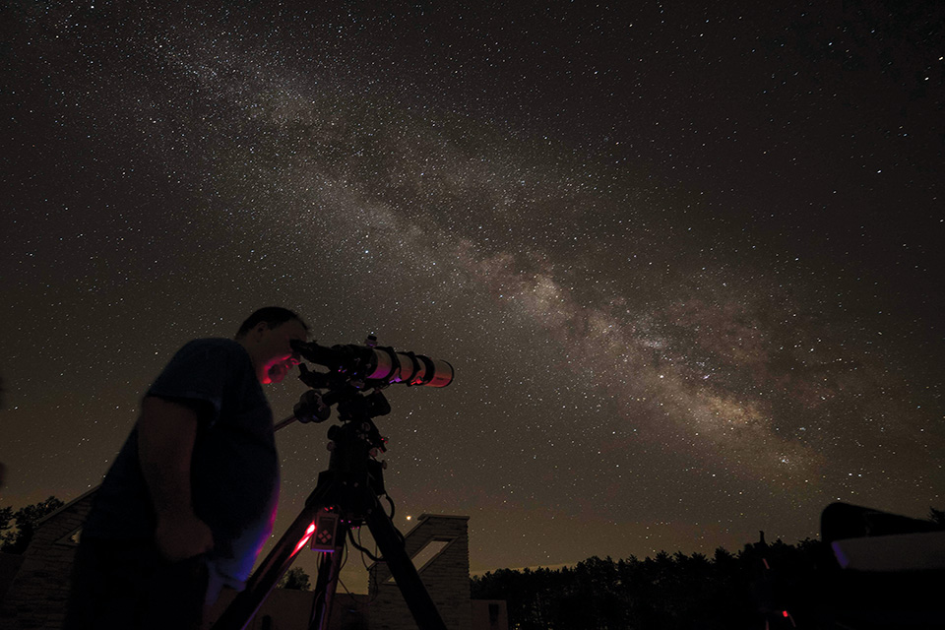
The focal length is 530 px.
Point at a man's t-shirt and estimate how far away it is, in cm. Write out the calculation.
Position in the image: (213, 463)
Opposite edges: (213, 567), (234, 343)
Apparent size = sqrt((234 - 213)^2 + (567 - 343)^2) = 225 px
Actual size ≈ 70.0 cm
Depth = focal length * actual size / apparent size = 530 * 70.0 / 225 = 164.9 cm
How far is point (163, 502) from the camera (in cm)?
140.7
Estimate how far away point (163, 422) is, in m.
1.49
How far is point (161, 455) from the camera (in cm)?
143.8
